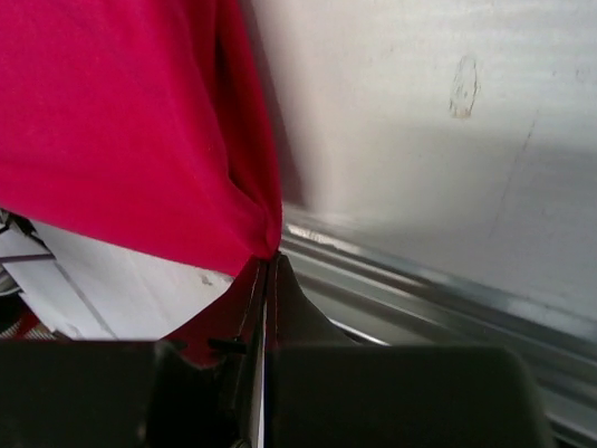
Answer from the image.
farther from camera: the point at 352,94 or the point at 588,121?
I think the point at 352,94.
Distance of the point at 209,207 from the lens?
Estimated at 14.9 centimeters.
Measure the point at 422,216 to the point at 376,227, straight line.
Close to 1.7 centimeters.
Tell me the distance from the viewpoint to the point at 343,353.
3.3 centimeters.
